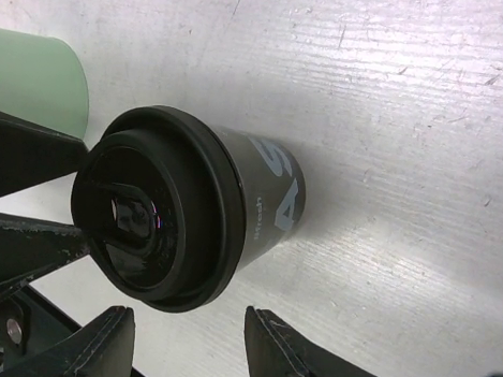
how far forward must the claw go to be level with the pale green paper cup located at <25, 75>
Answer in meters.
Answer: 0.205 m
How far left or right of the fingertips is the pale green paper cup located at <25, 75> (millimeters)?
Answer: 116 mm to the left
